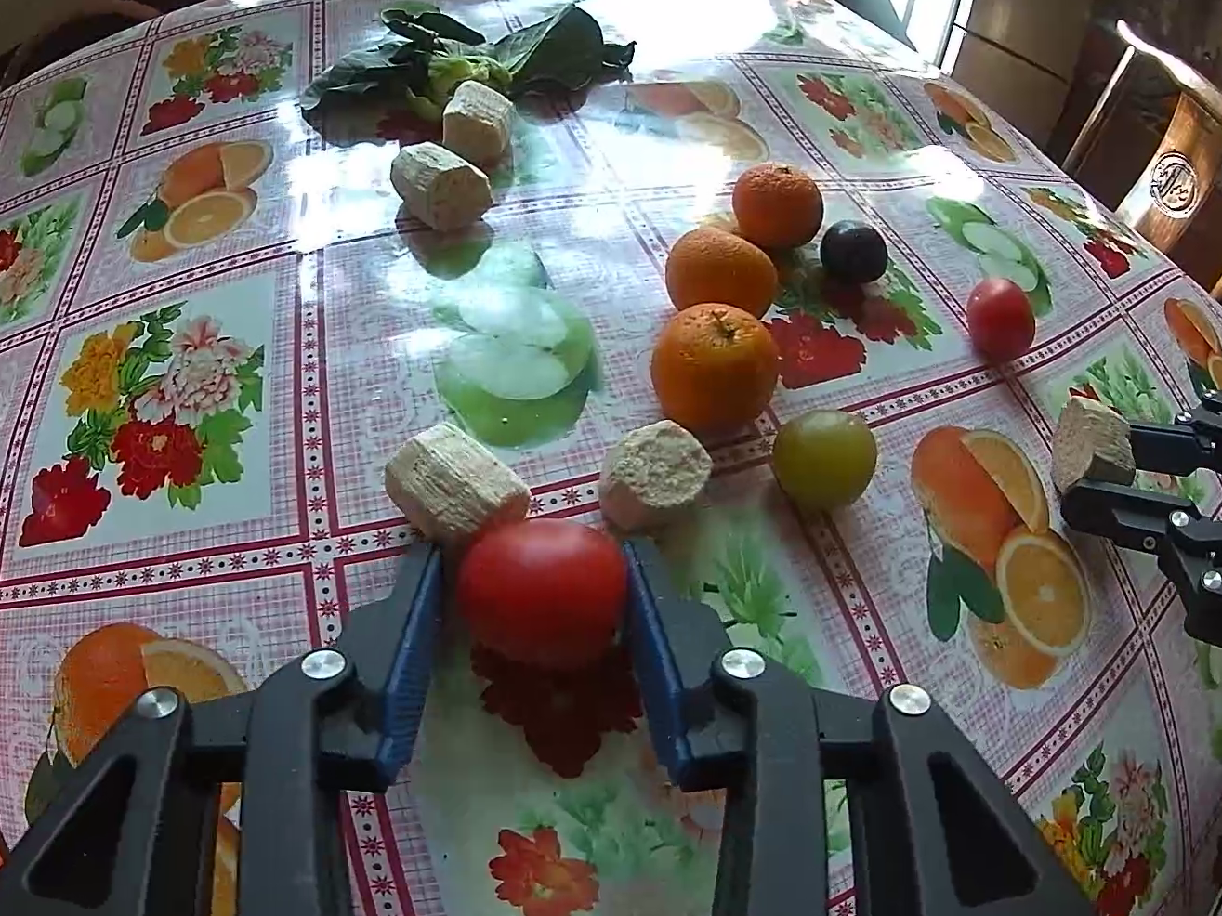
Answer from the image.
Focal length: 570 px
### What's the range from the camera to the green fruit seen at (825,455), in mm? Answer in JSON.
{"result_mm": 127}

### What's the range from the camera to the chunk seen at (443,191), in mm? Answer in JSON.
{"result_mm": 192}

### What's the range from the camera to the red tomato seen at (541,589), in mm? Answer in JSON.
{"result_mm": 102}

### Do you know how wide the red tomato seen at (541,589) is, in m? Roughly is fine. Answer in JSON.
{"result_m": 0.03}

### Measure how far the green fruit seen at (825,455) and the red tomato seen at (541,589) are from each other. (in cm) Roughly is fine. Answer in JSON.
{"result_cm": 8}

